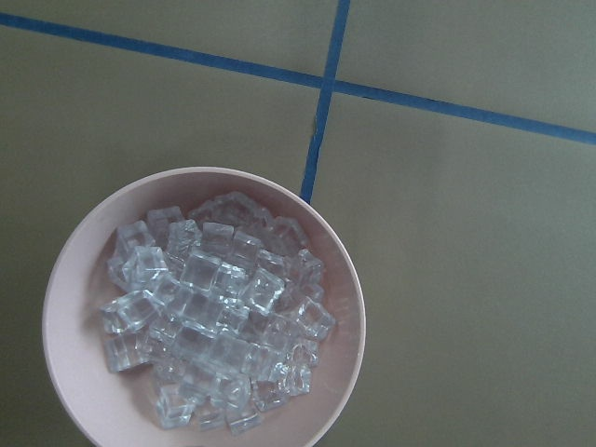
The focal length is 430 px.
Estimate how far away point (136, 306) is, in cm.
29.7
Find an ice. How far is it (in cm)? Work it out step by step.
Location: (160, 219)
Endpoints: (150, 232), (183, 217)
Apparent span = √((183 - 150)² + (232 - 217)²) = 36 px
Physical span ≈ 2.6 cm
Depth = focal length × physical span / apparent span = 430 × 2.6 / 36 = 31.1 cm
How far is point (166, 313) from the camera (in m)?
0.30
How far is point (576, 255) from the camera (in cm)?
37.5
